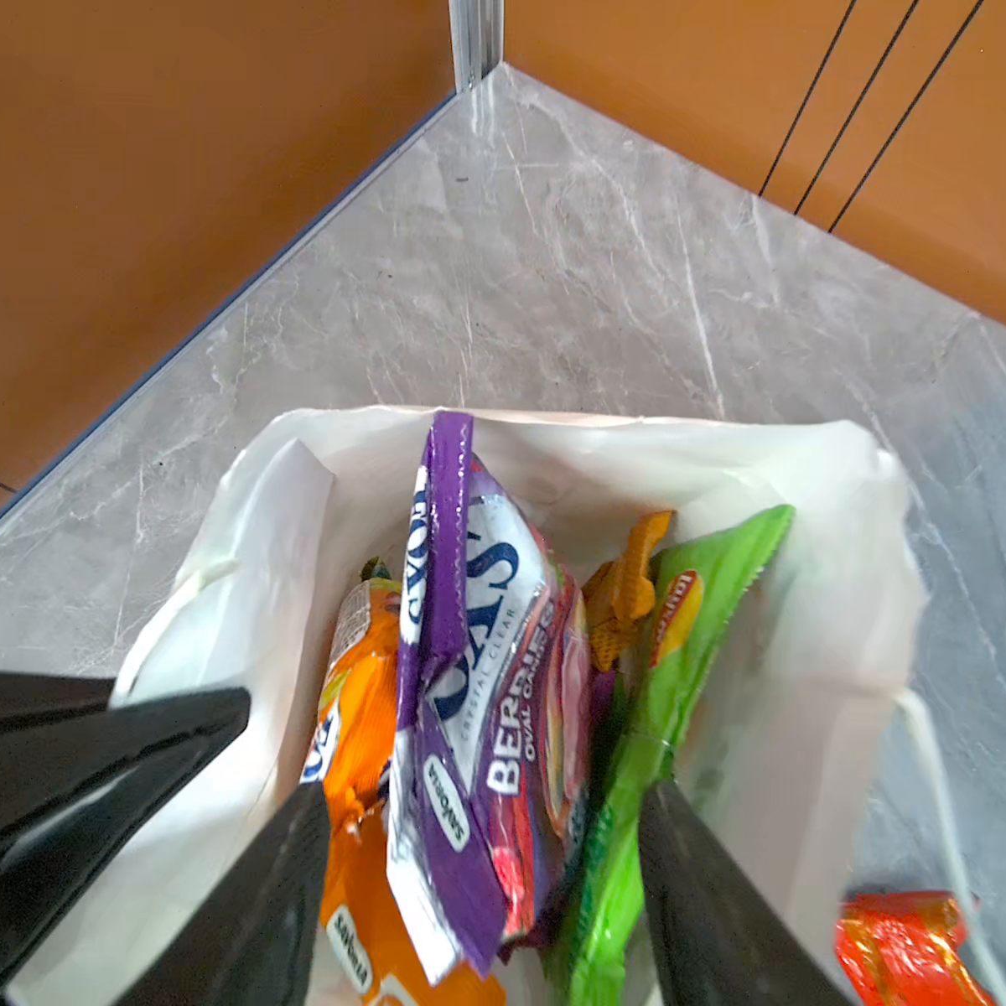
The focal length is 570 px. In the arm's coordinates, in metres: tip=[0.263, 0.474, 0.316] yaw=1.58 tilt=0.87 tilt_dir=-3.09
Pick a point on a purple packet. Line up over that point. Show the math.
Purple packet: pixel (481, 629)
Where the gripper would land: (490, 784)
Error right in the image ≈ -0.003 m
Error up in the image ≈ 0.039 m
Image right, in the arm's axes = (cos(yaw), sin(yaw)) = (cos(1.58), sin(1.58)) = (-0.009, 1.000)
Image up, in the arm's axes = (-sin(yaw), cos(yaw)) = (-1.000, -0.009)
Move = error right * image right + error up * image up = -0.003 * (-0.009, 1.000) + 0.039 * (-1.000, -0.009) = (-0.039, -0.003) m
Target = tip + move = (0.263, 0.474) + (-0.039, -0.003) = (0.224, 0.471) m
Length of the move = sqrt((-0.039)^2 + (-0.003)^2) = 0.039 m
Lined up to begin with (within 0.02 m)? 0.039 >= 0.02, so no
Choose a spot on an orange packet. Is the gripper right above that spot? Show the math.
Orange packet: pixel (368, 688)
Where the gripper would land: (490, 784)
Error right in the image ≈ -0.035 m
Error up in the image ≈ 0.023 m
Image right, in the arm's axes = (cos(yaw), sin(yaw)) = (cos(1.58), sin(1.58)) = (-0.009, 1.000)
Image up, in the arm's axes = (-sin(yaw), cos(yaw)) = (-1.000, -0.009)
Move = error right * image right + error up * image up = -0.035 * (-0.009, 1.000) + 0.023 * (-1.000, -0.009) = (-0.023, -0.035) m
Target = tip + move = (0.263, 0.474) + (-0.023, -0.035) = (0.240, 0.439) m
Length of the move = sqrt((-0.023)^2 + (-0.035)^2) = 0.042 m
Lined up (within 0.02 m)? 0.042 >= 0.02, so no
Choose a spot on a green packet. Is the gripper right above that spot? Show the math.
Green packet: pixel (697, 629)
Where the gripper would land: (490, 784)
Error right in the image ≈ 0.067 m
Error up in the image ≈ 0.042 m
Image right, in the arm's axes = (cos(yaw), sin(yaw)) = (cos(1.58), sin(1.58)) = (-0.009, 1.000)
Image up, in the arm's axes = (-sin(yaw), cos(yaw)) = (-1.000, -0.009)
Move = error right * image right + error up * image up = 0.067 * (-0.009, 1.000) + 0.042 * (-1.000, -0.009) = (-0.043, 0.067) m
Target = tip + move = (0.263, 0.474) + (-0.043, 0.067) = (0.220, 0.541) m
Length of the move = sqrt((-0.043)^2 + 0.067^2) = 0.080 m
Lined up (within 0.02 m)? 0.080 >= 0.02, so no
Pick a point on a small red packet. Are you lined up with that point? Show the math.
Small red packet: pixel (903, 944)
Where the gripper would land: (490, 784)
Error right in the image ≈ 0.212 m
Error up in the image ≈ -0.083 m
Image right, in the arm's axes = (cos(yaw), sin(yaw)) = (cos(1.58), sin(1.58)) = (-0.009, 1.000)
Image up, in the arm's axes = (-sin(yaw), cos(yaw)) = (-1.000, -0.009)
Move = error right * image right + error up * image up = 0.212 * (-0.009, 1.000) + (-0.083) * (-1.000, -0.009) = (0.081, 0.213) m
Target = tip + move = (0.263, 0.474) + (0.081, 0.213) = (0.344, 0.687) m
Length of the move = sqrt(0.081^2 + 0.213^2) = 0.228 m
Lined up (within 0.02 m)? 0.228 >= 0.02, so no
